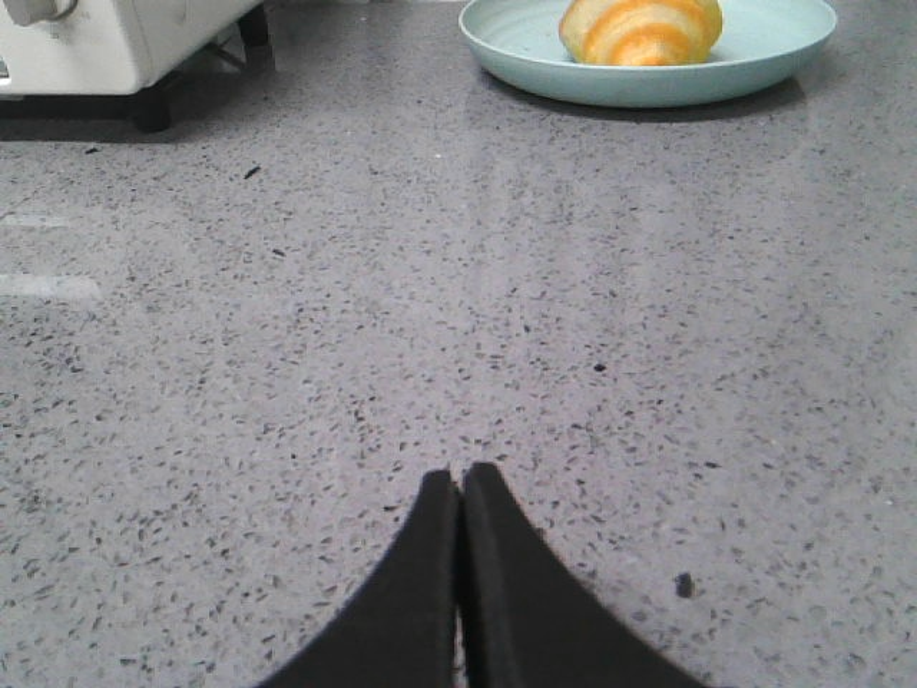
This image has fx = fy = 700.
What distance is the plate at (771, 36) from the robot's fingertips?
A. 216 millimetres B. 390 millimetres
B.
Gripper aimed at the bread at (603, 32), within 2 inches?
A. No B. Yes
A.
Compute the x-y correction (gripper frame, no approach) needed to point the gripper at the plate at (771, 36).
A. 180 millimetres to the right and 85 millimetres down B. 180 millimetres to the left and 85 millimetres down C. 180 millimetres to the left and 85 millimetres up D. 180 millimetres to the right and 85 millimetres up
D.
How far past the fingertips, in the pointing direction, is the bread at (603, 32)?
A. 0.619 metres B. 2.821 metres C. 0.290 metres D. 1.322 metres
C.
